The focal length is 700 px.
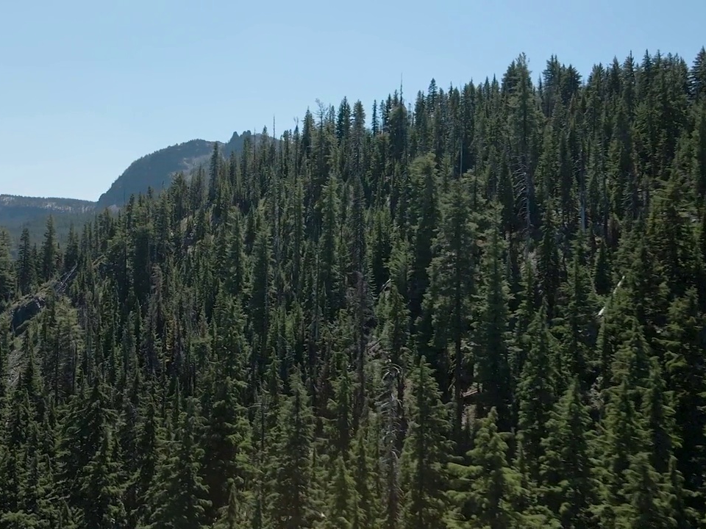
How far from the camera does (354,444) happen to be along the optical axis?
4385 centimetres

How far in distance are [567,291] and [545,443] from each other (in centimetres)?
2342

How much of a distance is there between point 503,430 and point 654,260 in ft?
63.9

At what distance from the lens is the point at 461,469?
127ft

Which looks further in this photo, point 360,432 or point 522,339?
point 522,339

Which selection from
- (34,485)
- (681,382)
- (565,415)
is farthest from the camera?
(34,485)

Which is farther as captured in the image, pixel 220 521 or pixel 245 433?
pixel 245 433

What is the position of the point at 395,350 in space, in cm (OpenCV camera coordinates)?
(387, 784, 6438)

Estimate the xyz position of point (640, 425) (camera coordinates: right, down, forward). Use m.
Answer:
(17.43, 9.73, 42.84)

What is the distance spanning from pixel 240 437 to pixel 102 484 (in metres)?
12.7

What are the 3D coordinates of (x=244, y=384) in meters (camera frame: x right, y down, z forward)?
(-9.23, 10.23, 59.64)

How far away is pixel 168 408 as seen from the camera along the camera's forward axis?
232ft

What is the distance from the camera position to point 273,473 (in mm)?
47170

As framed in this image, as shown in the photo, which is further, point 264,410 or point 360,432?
point 264,410

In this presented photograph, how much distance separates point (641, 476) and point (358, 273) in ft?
86.5

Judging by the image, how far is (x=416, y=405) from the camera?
43003 mm

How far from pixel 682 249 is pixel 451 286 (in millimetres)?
22637

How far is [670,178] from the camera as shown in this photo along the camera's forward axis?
73528 millimetres

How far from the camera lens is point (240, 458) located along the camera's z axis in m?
53.5

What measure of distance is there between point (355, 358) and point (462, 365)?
32.5 ft

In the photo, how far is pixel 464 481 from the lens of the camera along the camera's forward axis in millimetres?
41921

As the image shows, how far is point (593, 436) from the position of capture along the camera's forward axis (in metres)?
46.6

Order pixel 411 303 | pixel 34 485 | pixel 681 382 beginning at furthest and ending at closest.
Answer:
pixel 411 303 > pixel 34 485 > pixel 681 382
